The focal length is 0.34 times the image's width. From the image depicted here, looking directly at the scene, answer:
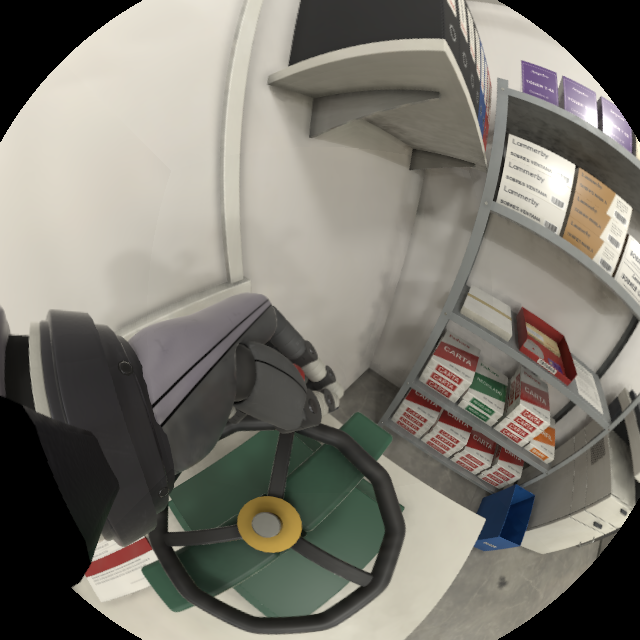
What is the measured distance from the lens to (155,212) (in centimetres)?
23.5

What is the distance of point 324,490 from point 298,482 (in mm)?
23

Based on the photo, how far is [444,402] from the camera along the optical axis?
0.83 metres

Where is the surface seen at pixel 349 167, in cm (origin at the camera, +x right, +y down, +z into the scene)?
(7.7, -39.8, 47.7)

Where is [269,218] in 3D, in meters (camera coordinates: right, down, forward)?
(-0.101, -0.203, 0.402)

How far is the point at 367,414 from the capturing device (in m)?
1.31

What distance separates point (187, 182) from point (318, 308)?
1.717 feet

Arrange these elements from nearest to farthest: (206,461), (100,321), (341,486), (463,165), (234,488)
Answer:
(341,486), (234,488), (100,321), (206,461), (463,165)

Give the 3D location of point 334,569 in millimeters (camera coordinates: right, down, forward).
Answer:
(9, 164, 77)

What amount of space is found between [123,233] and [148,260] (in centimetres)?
6.3

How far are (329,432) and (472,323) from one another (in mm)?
704

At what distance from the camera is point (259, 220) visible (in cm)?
38.7

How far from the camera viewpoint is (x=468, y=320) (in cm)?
64.4

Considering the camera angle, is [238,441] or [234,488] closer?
[234,488]

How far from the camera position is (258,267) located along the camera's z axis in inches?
17.57

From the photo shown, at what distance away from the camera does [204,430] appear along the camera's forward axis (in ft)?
0.16

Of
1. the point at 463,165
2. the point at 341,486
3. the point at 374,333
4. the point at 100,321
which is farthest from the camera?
the point at 374,333

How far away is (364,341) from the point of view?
48.20 inches

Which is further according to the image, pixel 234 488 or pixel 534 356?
pixel 534 356

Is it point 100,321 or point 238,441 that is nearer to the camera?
point 100,321

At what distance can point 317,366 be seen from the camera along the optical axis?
0.15 meters

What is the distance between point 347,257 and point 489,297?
2.163 ft

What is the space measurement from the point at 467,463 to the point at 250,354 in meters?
1.41
